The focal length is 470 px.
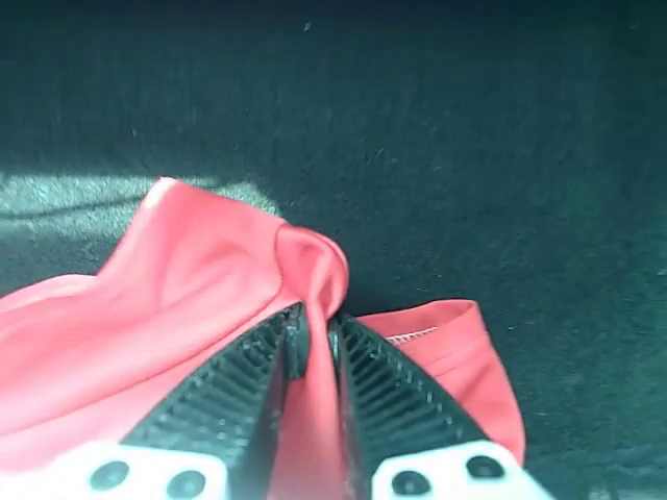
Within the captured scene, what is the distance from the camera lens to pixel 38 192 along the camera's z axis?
22.6 centimetres

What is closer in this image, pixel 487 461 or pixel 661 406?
pixel 487 461

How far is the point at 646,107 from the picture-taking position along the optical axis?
0.20 metres

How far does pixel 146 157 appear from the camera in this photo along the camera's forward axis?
0.722 feet

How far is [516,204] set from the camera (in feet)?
0.69

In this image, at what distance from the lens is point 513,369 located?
0.21 m

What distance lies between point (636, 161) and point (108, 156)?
235 mm

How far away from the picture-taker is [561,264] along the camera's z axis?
0.677ft

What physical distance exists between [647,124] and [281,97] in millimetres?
158

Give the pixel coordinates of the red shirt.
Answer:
(157, 303)

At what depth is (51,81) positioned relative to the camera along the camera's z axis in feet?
0.73

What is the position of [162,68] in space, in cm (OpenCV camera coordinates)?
(-7.6, -8.0, 21.7)

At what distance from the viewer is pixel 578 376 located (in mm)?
207

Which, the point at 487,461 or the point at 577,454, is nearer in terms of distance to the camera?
the point at 487,461

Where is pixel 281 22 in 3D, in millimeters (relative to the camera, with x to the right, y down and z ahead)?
(-21, -99, 212)

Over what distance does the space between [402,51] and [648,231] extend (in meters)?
0.13

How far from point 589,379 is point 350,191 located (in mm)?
133
